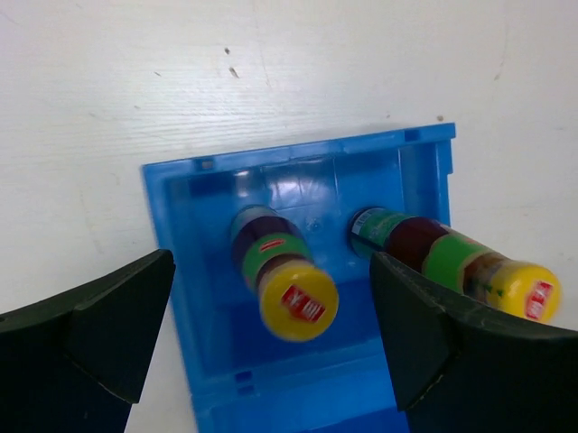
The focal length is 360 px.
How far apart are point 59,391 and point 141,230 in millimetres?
255

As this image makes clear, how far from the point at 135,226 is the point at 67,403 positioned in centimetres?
25.3

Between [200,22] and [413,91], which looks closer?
[200,22]

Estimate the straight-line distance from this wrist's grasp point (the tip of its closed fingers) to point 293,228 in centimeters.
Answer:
8.0

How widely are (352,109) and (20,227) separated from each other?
314 mm

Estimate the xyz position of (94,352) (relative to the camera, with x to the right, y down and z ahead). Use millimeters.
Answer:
(-49, 34, 91)

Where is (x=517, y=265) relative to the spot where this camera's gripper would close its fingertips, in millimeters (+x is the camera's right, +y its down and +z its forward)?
(119, 5, 20)

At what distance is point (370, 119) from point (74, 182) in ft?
0.898

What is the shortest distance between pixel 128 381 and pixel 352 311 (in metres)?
0.216

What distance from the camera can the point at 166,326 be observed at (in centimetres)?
33.5

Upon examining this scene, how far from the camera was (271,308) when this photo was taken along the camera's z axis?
146 mm

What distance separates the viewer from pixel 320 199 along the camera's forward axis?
0.340m

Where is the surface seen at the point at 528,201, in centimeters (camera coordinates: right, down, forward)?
(26.8, -2.0, 38.2)

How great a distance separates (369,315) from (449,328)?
21.8cm

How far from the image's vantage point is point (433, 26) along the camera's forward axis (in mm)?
336

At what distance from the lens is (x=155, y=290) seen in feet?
0.436

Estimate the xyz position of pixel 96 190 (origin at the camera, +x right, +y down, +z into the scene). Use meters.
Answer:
(-0.162, -0.025, 0.307)

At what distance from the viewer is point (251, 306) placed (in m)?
0.339

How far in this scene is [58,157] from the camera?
0.298 metres

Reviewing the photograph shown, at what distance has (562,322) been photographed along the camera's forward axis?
41.3cm

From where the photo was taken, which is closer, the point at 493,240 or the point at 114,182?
the point at 114,182

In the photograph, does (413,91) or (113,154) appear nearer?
(113,154)

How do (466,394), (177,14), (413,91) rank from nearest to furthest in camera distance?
(466,394) → (177,14) → (413,91)

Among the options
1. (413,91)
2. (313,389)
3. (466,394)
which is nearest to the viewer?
(466,394)

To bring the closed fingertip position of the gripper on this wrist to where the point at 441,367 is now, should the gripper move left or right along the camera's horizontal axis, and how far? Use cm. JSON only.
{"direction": "right", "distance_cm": 4.2}

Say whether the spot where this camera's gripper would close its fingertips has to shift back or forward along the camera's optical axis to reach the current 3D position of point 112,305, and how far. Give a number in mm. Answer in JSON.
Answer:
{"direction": "back", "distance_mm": 50}

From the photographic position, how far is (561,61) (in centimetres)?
36.4
